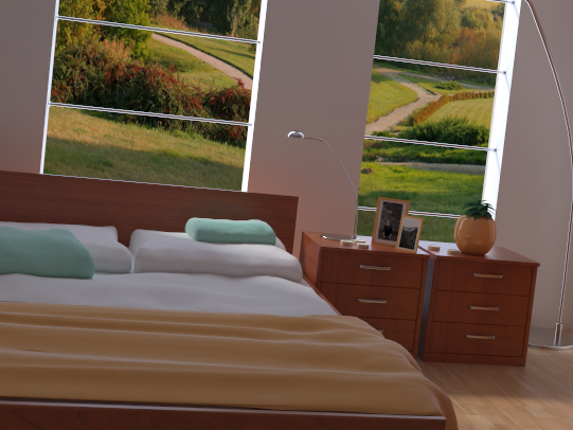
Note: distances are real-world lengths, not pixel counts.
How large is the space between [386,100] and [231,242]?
2.92m

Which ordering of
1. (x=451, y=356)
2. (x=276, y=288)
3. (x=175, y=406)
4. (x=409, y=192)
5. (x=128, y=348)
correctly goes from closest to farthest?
1. (x=175, y=406)
2. (x=128, y=348)
3. (x=276, y=288)
4. (x=451, y=356)
5. (x=409, y=192)

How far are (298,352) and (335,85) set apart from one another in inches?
81.3

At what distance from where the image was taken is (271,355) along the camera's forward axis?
2.36m

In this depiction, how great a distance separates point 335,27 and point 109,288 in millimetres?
1790

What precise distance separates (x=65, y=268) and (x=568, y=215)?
99.0 inches

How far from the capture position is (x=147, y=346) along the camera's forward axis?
91.8 inches

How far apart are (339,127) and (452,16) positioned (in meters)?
2.29

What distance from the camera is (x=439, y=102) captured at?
6220mm

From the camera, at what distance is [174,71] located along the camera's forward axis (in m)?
6.15

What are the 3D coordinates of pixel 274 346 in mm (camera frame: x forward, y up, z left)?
(2405, -332, 28)

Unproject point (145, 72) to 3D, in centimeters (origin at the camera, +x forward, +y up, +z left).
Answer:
(611, 93, 91)

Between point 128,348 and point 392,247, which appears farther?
point 392,247

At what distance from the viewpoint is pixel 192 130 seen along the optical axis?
622 cm

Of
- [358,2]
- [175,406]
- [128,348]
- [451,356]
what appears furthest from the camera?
[358,2]

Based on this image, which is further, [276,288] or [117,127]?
[117,127]

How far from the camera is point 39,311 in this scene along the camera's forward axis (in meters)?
2.53

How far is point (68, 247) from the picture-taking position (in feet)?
10.3

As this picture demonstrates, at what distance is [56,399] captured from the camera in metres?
2.02

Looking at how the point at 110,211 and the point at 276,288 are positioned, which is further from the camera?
the point at 110,211

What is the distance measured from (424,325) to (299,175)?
0.94 meters

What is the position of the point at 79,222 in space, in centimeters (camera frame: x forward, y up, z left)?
(386, -3, 84)

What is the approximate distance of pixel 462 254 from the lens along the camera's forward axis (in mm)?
3743
